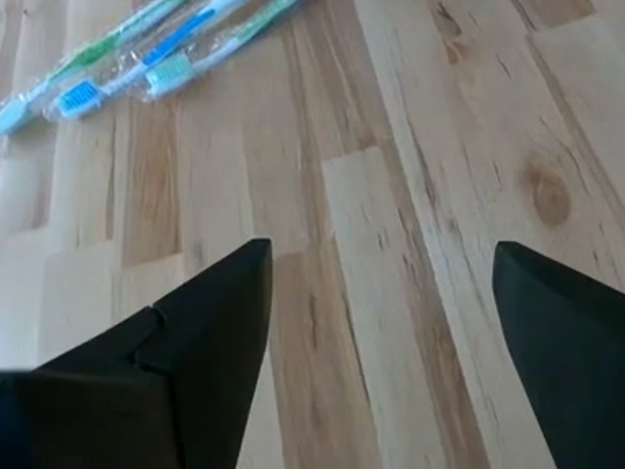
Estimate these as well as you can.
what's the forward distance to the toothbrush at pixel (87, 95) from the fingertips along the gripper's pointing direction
256 mm

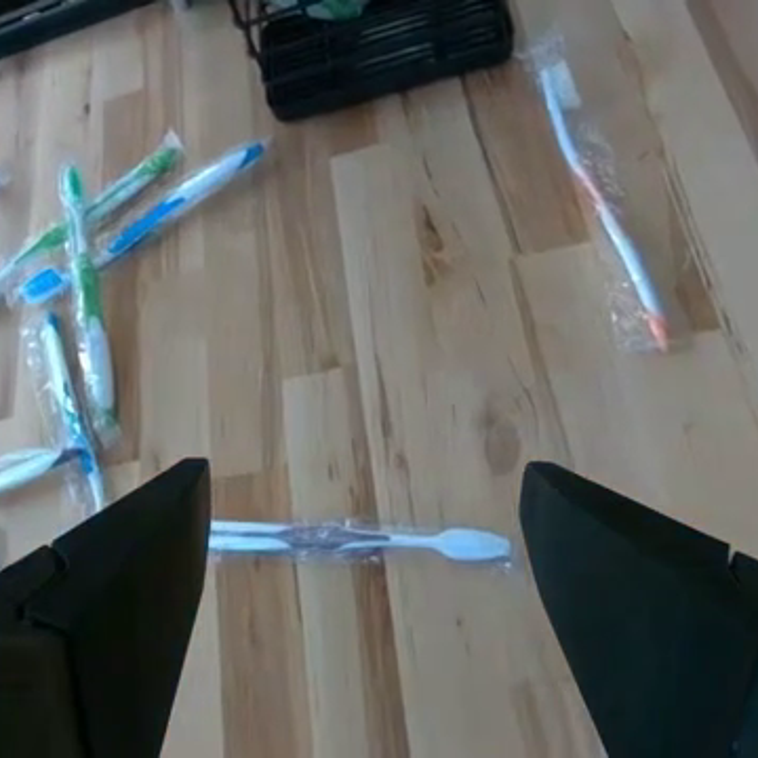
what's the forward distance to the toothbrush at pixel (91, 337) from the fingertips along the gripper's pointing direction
305 mm

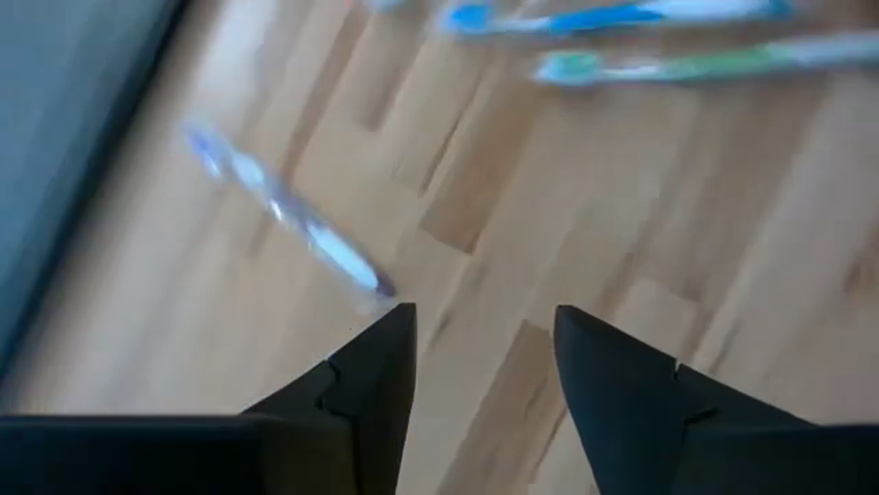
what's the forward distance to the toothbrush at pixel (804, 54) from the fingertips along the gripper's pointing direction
152 mm

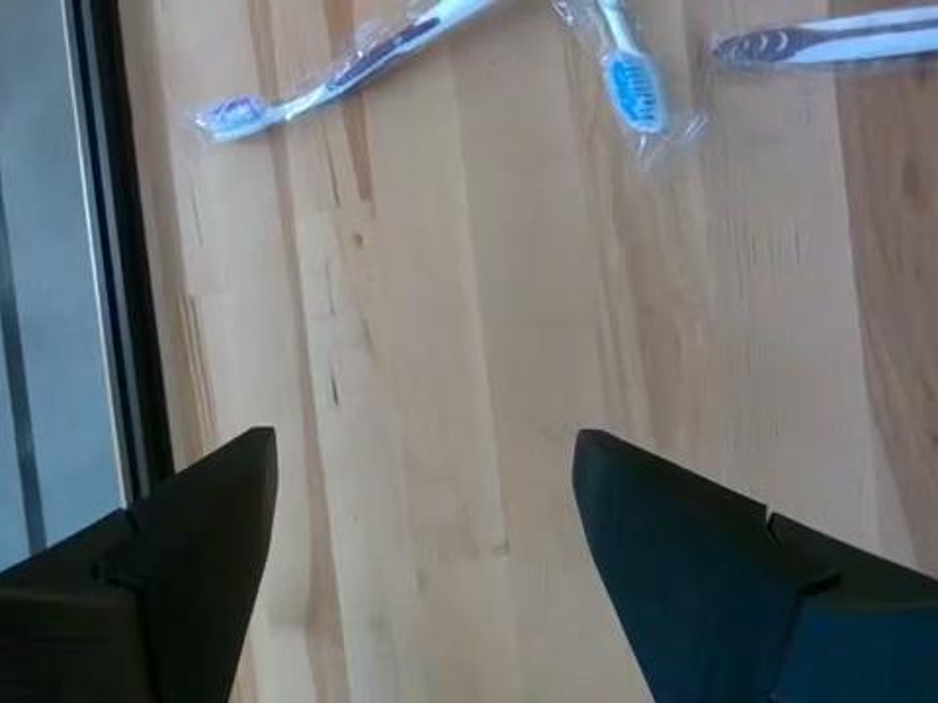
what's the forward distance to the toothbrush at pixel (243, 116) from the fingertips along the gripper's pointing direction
232 mm

